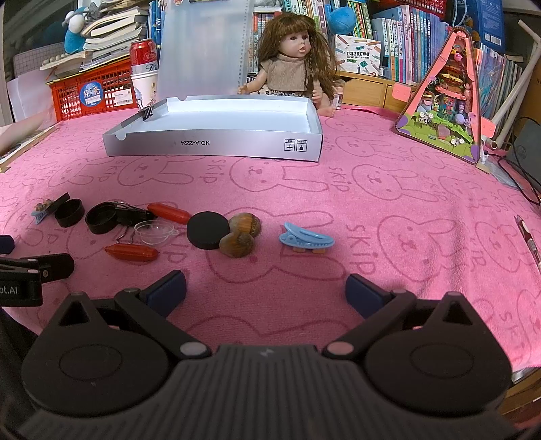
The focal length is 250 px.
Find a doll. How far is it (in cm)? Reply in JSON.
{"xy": [297, 61], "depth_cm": 45.2}
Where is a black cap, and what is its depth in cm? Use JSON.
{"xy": [207, 228], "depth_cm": 18.3}
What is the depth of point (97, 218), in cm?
19.1
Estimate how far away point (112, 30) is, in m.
0.422
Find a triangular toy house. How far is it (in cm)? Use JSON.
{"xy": [442, 116], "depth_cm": 35.8}
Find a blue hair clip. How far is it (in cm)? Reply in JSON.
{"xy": [301, 239], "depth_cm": 17.3}
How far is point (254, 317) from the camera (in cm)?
13.8
